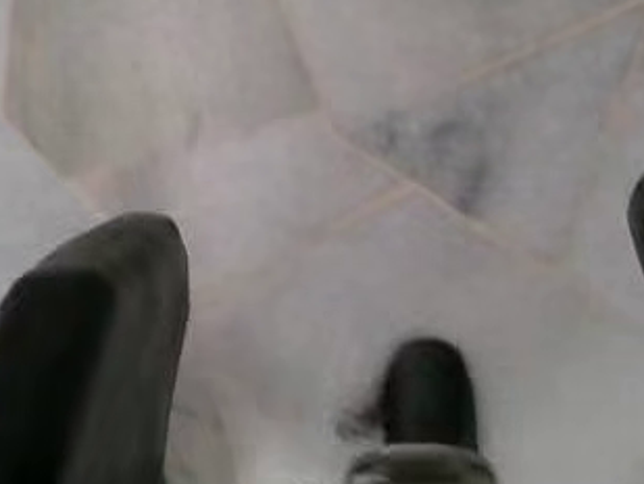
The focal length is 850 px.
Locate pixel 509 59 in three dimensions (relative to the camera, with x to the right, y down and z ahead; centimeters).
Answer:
(14.1, -13.8, 62.6)

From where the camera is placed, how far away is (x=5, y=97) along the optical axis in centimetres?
70.6

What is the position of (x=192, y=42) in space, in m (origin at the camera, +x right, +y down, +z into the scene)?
(-0.104, -0.161, 0.673)

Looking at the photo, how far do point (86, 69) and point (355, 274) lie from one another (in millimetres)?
280

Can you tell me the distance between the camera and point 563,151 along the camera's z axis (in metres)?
0.618

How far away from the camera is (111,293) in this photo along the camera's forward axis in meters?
0.074

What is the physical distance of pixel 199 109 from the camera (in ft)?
2.202

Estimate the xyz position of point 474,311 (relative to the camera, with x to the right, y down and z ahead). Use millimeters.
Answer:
(113, 51, 627)

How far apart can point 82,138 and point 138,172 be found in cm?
5.8

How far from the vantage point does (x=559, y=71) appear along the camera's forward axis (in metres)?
0.620

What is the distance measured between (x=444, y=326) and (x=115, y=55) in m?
0.343

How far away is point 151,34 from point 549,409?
1.396 ft

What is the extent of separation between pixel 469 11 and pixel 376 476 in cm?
38.2

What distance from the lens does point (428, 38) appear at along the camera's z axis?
637 mm

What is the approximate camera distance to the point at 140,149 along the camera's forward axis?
2.233 feet

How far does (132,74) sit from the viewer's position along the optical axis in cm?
68.3

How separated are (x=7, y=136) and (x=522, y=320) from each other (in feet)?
1.460

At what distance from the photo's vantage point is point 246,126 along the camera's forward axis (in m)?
0.663
